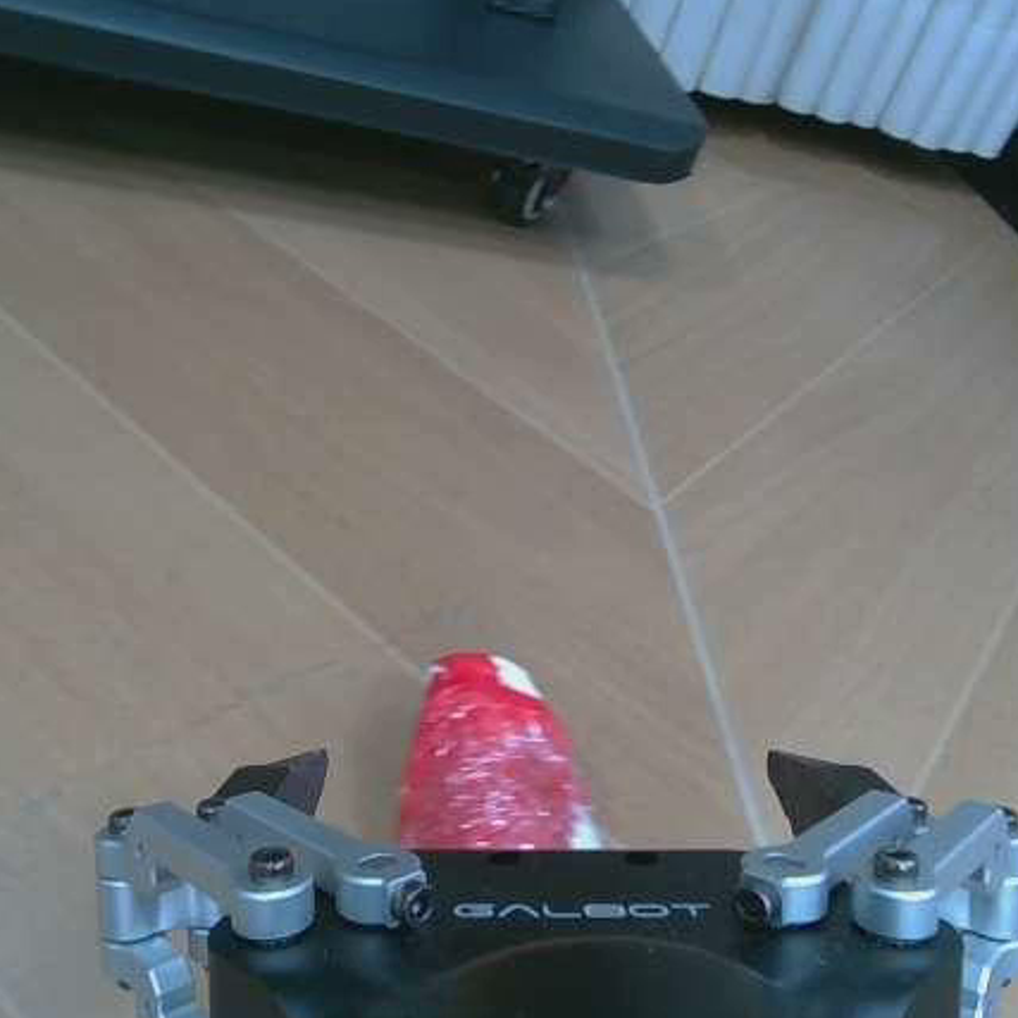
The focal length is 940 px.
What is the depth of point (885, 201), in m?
0.81
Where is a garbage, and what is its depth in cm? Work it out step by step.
Pixel: (494, 759)
Edges: (408, 750), (573, 750)
Apparent size = 573 − 408 = 165 px
Physical size ≈ 4.6 cm
Depth = focal length × physical size ÷ apparent size = 940 × 4.6 ÷ 165 = 26.2 cm
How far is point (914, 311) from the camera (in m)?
0.66
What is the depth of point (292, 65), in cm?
44.6
